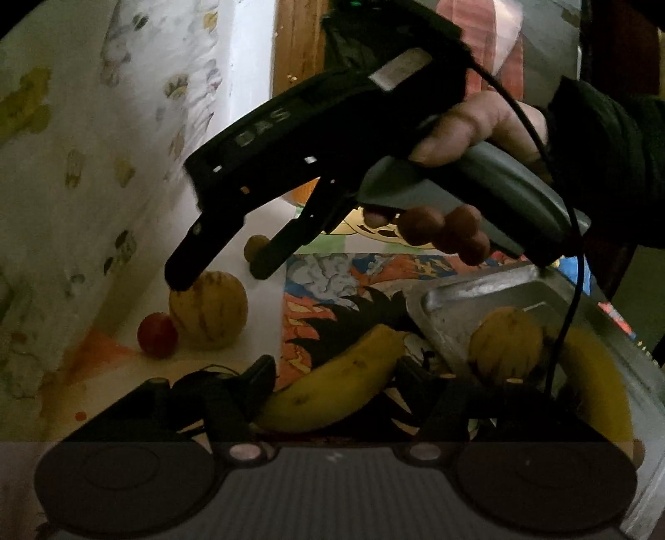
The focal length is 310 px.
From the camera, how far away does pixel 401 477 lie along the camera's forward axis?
0.163 ft

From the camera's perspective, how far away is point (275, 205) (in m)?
0.411

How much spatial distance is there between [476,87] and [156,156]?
0.723 meters

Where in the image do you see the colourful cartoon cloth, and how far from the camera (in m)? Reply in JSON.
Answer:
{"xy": [333, 291], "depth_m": 0.258}

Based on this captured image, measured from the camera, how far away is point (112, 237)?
0.159 m

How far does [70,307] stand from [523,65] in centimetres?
94.0

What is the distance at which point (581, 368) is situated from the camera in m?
0.145

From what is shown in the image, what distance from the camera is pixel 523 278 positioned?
27.9cm

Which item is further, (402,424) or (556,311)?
(556,311)

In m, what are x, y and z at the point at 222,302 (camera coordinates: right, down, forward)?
(-0.066, 0.008, 0.173)

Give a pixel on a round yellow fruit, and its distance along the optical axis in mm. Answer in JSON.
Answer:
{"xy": [505, 345], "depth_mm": 167}

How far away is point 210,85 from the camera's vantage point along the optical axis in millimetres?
254

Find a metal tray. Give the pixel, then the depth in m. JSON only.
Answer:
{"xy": [453, 299], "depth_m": 0.253}

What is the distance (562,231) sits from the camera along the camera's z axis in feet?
0.424

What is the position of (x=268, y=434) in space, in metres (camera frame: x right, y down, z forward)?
(-0.033, 0.072, 0.140)

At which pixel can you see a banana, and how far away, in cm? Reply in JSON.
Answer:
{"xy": [333, 391], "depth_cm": 14.4}

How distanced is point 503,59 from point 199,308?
2.750 ft

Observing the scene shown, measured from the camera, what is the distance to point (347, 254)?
0.969ft

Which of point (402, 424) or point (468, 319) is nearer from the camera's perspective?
point (402, 424)

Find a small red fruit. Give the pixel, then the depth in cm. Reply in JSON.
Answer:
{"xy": [157, 335], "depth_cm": 17.2}

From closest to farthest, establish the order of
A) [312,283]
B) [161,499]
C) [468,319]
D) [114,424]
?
[161,499] → [114,424] → [468,319] → [312,283]

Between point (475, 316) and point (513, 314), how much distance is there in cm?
6.5
